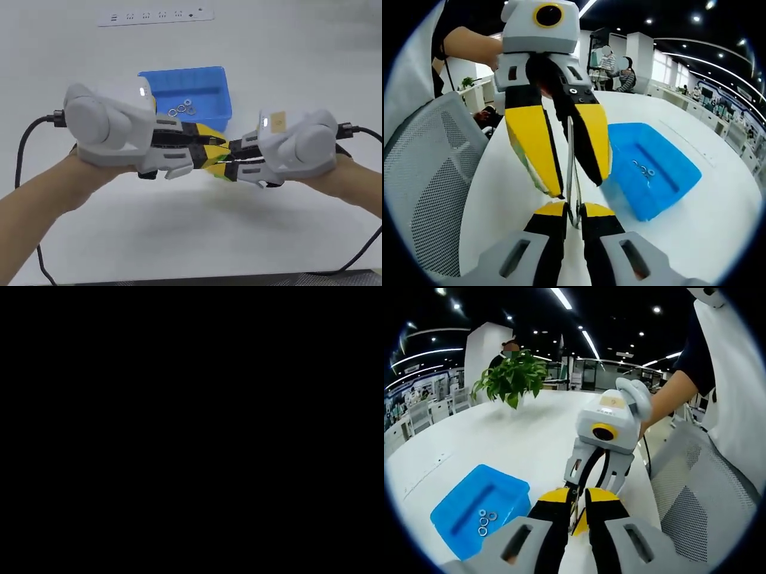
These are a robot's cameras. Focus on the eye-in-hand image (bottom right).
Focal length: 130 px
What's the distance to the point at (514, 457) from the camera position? The camera is 30.6 centimetres from the point at (514, 457).
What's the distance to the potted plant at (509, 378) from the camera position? The camera is 42.4 centimetres from the potted plant at (509, 378).
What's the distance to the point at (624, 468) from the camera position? The camera is 14.7 centimetres from the point at (624, 468).
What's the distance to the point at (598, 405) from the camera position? The camera is 12.0 centimetres from the point at (598, 405).
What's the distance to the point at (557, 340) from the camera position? The camera is 382.5 centimetres from the point at (557, 340).
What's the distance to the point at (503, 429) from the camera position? The camera is 44.4 centimetres from the point at (503, 429).
